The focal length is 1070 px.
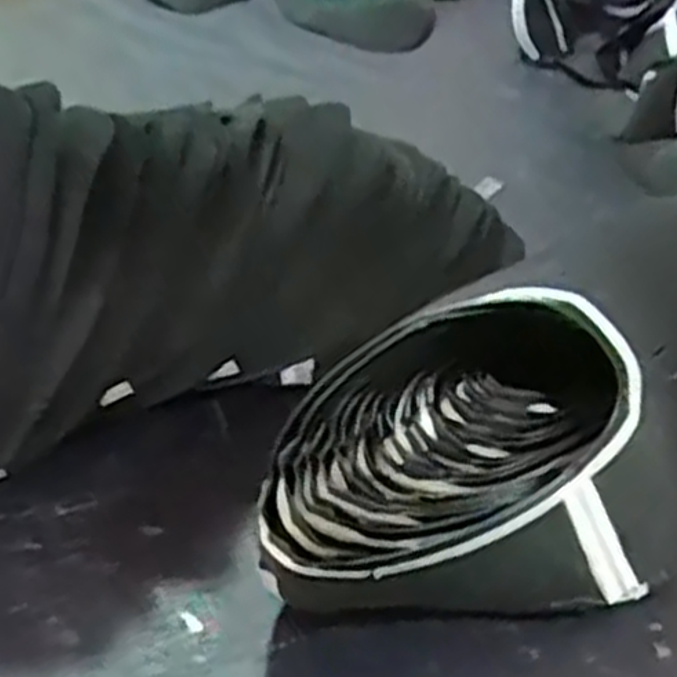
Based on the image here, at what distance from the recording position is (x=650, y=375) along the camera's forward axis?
1.478 ft

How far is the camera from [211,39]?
1.005 metres

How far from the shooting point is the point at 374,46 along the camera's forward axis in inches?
42.13

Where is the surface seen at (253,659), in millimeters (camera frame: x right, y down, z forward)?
(-33, 126, 423)

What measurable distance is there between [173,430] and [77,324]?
84 millimetres

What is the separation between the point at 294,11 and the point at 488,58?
197 mm

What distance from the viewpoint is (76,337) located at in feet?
1.513

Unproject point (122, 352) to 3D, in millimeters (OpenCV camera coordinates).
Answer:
(-95, 6, 480)

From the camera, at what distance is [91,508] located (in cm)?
47.9

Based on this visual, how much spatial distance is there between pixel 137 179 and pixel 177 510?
5.79 inches

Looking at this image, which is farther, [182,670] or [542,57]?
[542,57]

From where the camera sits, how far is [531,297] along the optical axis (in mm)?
481

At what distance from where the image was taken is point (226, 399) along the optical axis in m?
0.540

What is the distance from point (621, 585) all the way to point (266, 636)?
0.147 metres

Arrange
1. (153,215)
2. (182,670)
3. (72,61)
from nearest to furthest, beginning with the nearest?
(182,670) < (153,215) < (72,61)

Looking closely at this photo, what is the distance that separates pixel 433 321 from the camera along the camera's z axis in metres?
0.485

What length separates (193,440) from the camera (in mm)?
523

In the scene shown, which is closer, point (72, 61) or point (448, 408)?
point (448, 408)

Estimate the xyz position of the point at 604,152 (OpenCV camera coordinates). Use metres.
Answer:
(0.207, -0.145, 0.824)

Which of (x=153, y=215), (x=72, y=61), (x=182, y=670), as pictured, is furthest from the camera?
(x=72, y=61)

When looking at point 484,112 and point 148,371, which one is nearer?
point 148,371

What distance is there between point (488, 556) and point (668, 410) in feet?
0.348

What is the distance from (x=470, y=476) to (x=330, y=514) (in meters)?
0.058
